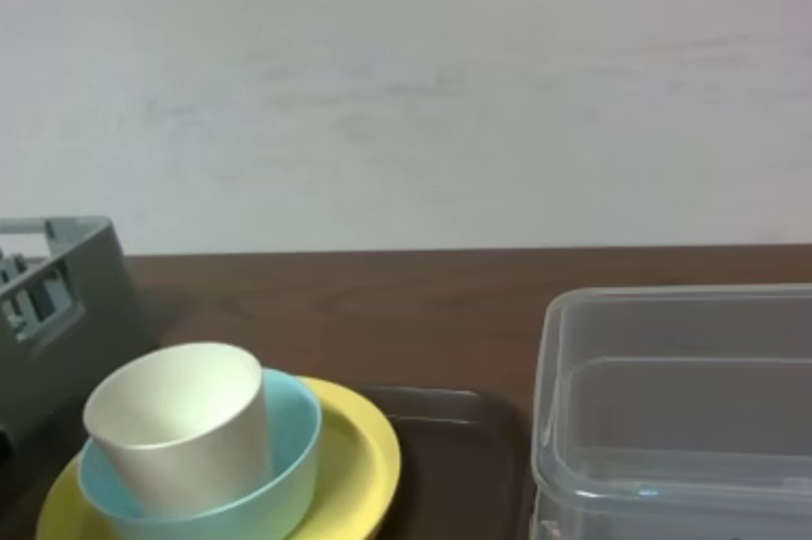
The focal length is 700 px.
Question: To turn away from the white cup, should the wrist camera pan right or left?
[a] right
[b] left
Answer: a

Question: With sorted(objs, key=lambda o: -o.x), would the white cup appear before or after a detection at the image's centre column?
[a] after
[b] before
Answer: a

